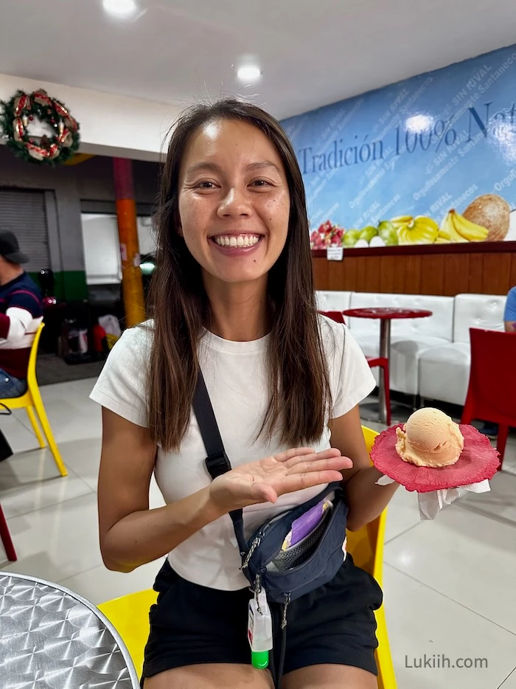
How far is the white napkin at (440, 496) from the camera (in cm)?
80.1
